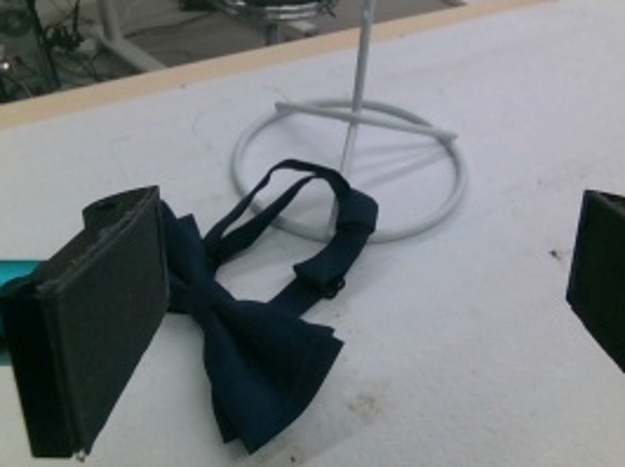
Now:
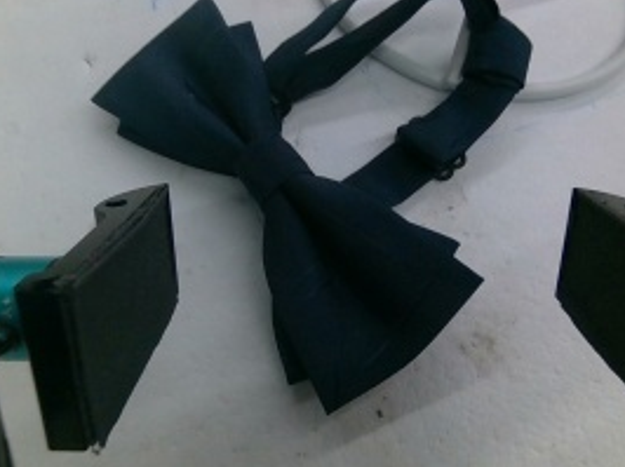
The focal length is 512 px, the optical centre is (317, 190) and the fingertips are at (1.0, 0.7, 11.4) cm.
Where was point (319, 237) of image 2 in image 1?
[239, 337]
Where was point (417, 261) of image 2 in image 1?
[303, 341]
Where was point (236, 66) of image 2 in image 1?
[182, 241]
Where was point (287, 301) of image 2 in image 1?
[220, 381]
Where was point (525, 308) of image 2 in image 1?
[395, 375]
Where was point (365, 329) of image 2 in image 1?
[274, 393]
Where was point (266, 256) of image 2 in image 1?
[206, 359]
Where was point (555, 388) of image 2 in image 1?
[421, 426]
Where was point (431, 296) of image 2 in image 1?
[313, 361]
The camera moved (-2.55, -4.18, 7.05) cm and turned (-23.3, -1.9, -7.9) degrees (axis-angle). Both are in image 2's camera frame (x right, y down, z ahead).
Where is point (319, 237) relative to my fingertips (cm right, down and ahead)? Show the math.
In image 1: (239, 337)
Lens distortion: small
Without the rotation = (239, 337) rotated by (23.3, 1.9, 7.9) degrees = (254, 114)
Shift in y = 114 - 237 = -123 px
Pixels from centre = 114 - 190 = -76 px
Depth = (focal length * move down - pixels from centre * move ahead) / shift = (512 * (-4.18) - (-76) * 7.05) / (-123) = (-2140.16 - (-535.8)) / (-123) = -1604.36 / (-123) = 13.0 cm
Right of the camera = (x - centre x) * depth / focal length = (319 - 317) * 13.0 / 512 = 0.1 cm
Down from the camera = (y - centre y) * depth / focal length = (237 - 190) * 13.0 / 512 = 1.2 cm
From the fingertips = (right, down, depth) - fingertips = (0.1, 1.2, 13.0) - (1.0, 0.7, 11.4) = (-0.9, 0.5, 1.6) cm
Would closing now pinch that exact spot? maybe
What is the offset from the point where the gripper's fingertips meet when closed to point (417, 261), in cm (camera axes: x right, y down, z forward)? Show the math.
In image 1: (303, 341)
Lens distortion: small
Without the rotation = (303, 341) rotated by (23.3, 1.9, 7.9) degrees = (315, 127)
Shift in y = 127 - 261 = -134 px
Pixels from centre = 127 - 190 = -63 px
Depth = (focal length * move down - pixels from centre * move ahead) / shift = (512 * (-4.18) - (-63) * 7.05) / (-134) = (-2140.16 - (-444.15)) / (-134) = -1696.01 / (-134) = 12.7 cm
Right of the camera = (x - centre x) * depth / focal length = (417 - 317) * 12.7 / 512 = 2.5 cm
Down from the camera = (y - centre y) * depth / focal length = (261 - 190) * 12.7 / 512 = 1.8 cm
From the fingertips = (right, down, depth) - fingertips = (2.5, 1.8, 12.7) - (1.0, 0.7, 11.4) = (1.5, 1.1, 1.3) cm
Would closing now pinch that exact spot? maybe
